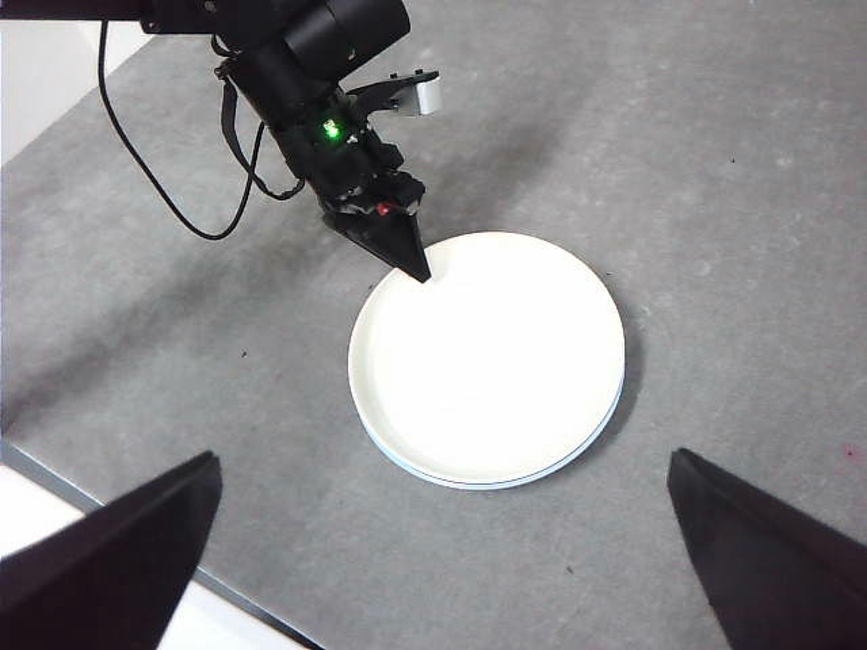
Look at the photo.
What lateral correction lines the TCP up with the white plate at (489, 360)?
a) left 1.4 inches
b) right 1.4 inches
b)
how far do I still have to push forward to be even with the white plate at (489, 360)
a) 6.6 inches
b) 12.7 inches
b)
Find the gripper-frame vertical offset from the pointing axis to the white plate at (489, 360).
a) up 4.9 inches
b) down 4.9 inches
b)
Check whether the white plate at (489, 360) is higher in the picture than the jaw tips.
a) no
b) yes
b)
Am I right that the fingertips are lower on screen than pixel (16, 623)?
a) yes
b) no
b)
